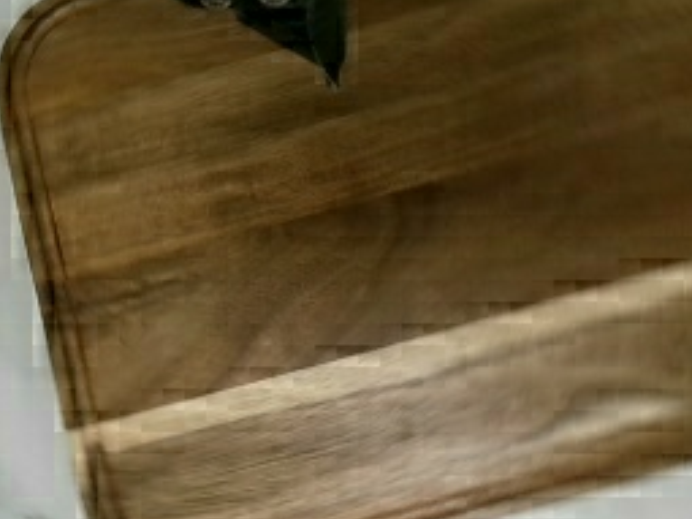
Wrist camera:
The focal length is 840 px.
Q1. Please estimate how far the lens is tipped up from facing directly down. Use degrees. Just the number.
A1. 8

